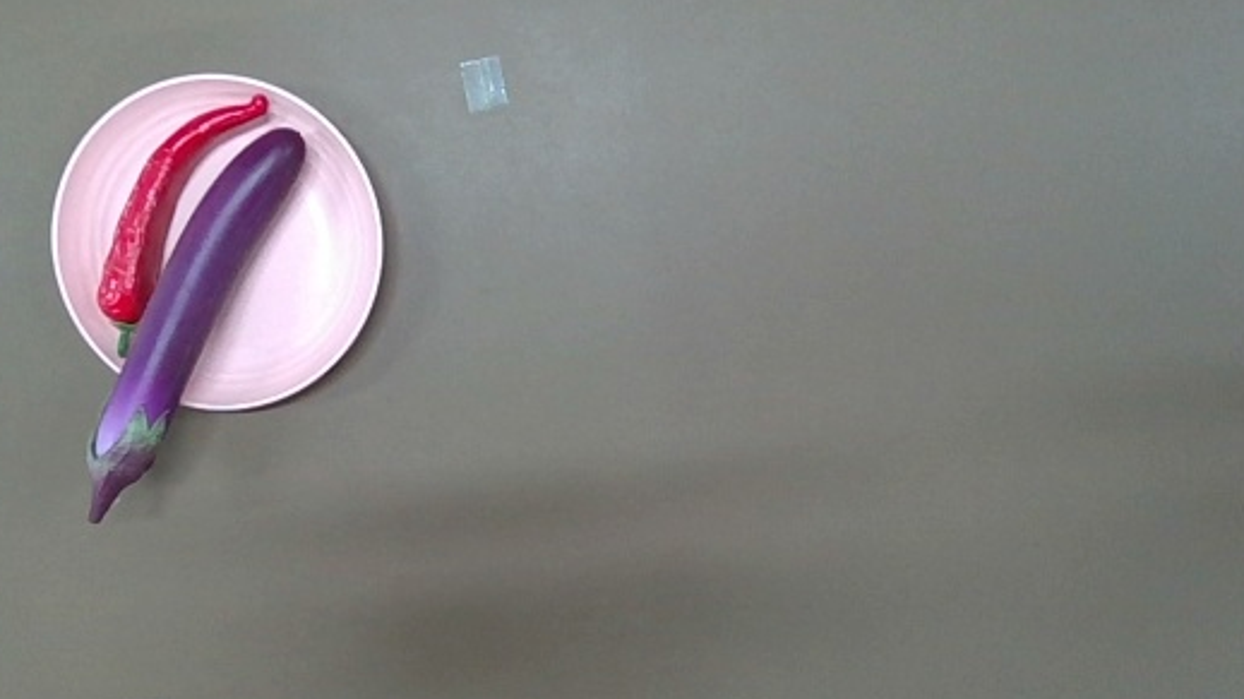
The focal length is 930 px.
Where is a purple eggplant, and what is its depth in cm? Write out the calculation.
Location: (238, 210)
Edge pixels: (91, 495), (276, 131)
Apparent size = √((276 − 91)² + (495 − 131)²) = 408 px
Physical size ≈ 23.6 cm
Depth = focal length × physical size ÷ apparent size = 930 × 23.6 ÷ 408 = 53.8 cm
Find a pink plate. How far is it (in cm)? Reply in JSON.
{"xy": [301, 303], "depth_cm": 57.0}
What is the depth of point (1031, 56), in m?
0.546
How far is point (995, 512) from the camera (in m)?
0.584
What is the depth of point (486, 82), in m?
0.555
